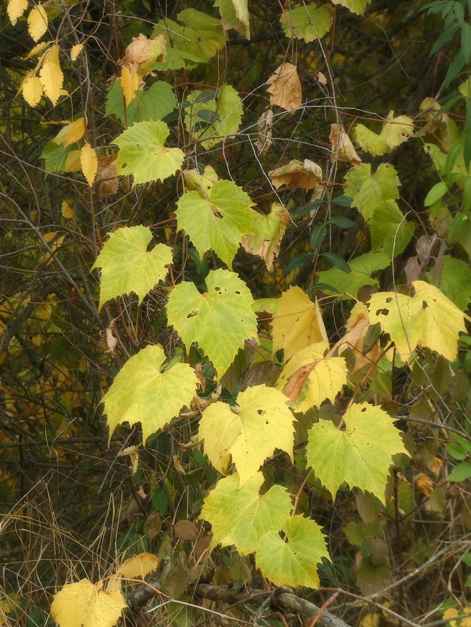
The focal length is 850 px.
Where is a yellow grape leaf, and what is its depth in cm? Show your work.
Pixel: (246, 430)
Edge pixels: (207, 454), (287, 407)
Apparent size = √((287 - 207)² + (454 - 407)²) = 93 px
True size ≈ 9.1 cm
Distance = focal length · true size / apparent size = 850 · 9.1 / 93 = 83.2 cm
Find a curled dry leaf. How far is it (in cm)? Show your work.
Pixel: (297, 175)
Edge pixels: (269, 177), (321, 172)
Apparent size = √((321 - 269)² + (177 - 172)²) = 52 px
True size ≈ 6.5 cm
Distance = focal length · true size / apparent size = 850 · 6.5 / 52 = 106.2 cm
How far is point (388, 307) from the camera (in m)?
0.883
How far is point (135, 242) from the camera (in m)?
0.894
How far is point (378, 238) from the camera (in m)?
1.171
